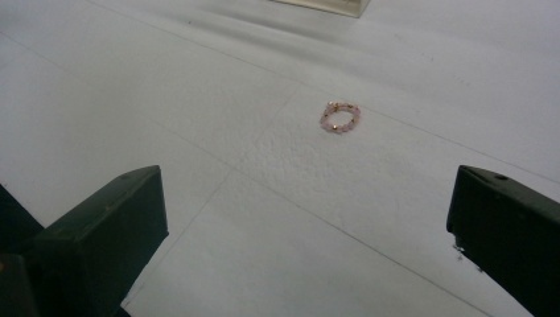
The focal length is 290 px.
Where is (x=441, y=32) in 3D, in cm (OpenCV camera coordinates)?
(14.1, -11.0, 24.8)

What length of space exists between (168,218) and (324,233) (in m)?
0.10

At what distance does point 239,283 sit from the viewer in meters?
0.17

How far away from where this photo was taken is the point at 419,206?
6.95 inches

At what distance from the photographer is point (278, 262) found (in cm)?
17.2

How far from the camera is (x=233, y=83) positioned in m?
0.25

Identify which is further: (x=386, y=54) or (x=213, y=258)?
(x=386, y=54)

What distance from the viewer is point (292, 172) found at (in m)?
0.20

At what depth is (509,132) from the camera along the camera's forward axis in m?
0.19

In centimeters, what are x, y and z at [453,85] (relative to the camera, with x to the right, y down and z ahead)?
(13.3, -5.6, 21.8)

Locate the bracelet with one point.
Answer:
(341, 116)

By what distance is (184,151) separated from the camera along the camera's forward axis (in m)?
0.22

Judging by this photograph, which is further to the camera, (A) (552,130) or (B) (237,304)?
(A) (552,130)

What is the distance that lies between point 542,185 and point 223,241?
19.8 cm

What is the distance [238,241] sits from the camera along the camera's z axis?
0.18 metres

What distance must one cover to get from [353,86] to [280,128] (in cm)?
6.9

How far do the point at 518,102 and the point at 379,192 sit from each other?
0.12 metres
